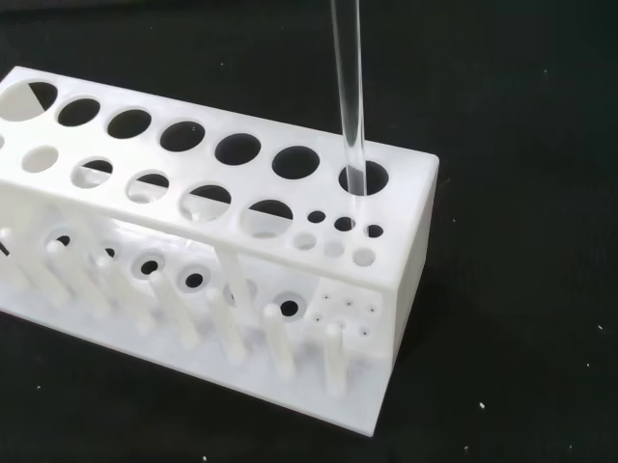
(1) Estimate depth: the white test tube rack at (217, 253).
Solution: Approximately 248 millimetres.
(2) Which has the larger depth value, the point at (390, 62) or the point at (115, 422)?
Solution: The point at (390, 62).
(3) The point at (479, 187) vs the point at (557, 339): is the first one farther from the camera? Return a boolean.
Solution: True
